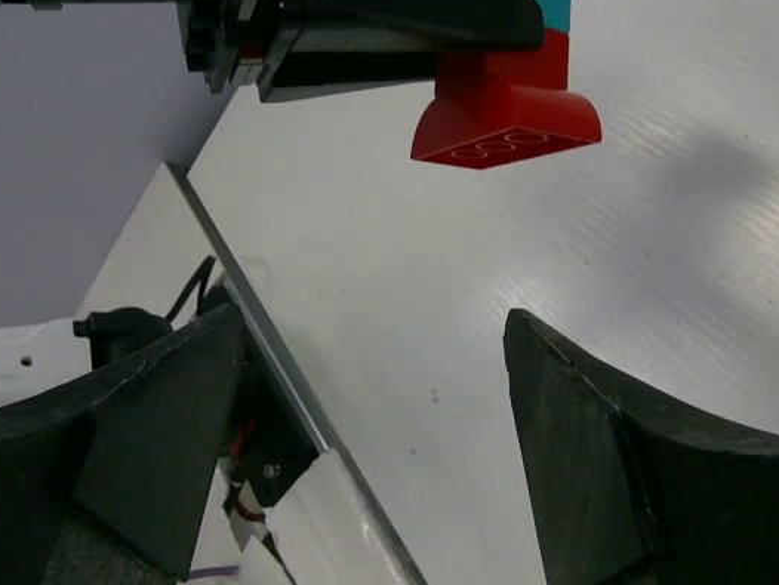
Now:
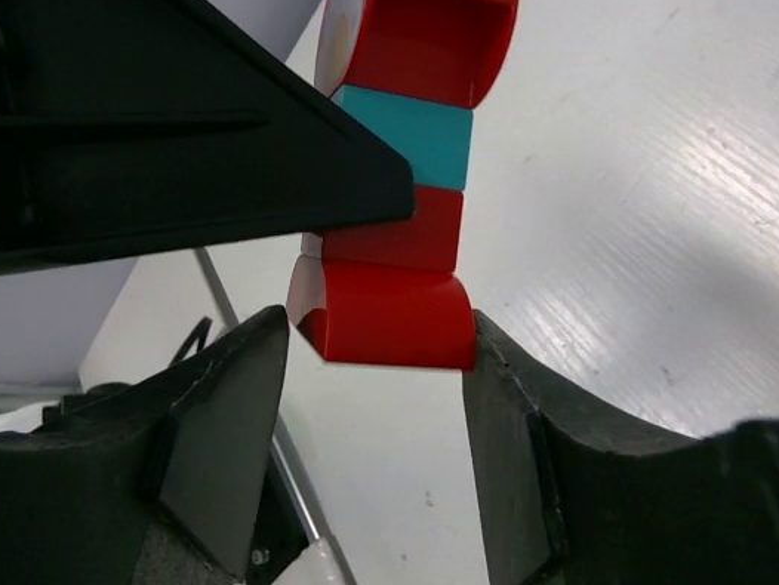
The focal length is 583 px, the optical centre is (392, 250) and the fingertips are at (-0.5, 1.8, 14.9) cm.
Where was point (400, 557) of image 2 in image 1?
[409, 451]
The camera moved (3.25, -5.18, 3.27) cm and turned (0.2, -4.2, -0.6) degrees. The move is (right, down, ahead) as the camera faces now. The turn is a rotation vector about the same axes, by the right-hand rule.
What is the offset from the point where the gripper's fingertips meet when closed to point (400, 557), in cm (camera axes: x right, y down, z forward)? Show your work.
In image 1: (409, 451)
Lens distortion: small
Corrected for the turn = (409, 451) rotated by (-0.2, 4.2, 0.6) degrees = (450, 455)
Disparity in y = 455 - 557 = -102 px
Pixels from centre = 455 - 250 = 205 px
Depth = (focal length × move down - pixels from centre × move ahead) / disparity = (583 × (-5.18) - 205 × 3.27) / (-102) = (-3019.94 - 670.35) / (-102) = -3690.29 / (-102) = 36.2 cm
Right of the camera ≈ 0.5 cm
Down from the camera ≈ 19.3 cm
Offset = (right, down, depth) - fingertips = (0.5, 19.3, 36.2) - (-0.5, 1.8, 14.9) = (1.0, 17.5, 21.3) cm
Between the fingers? no
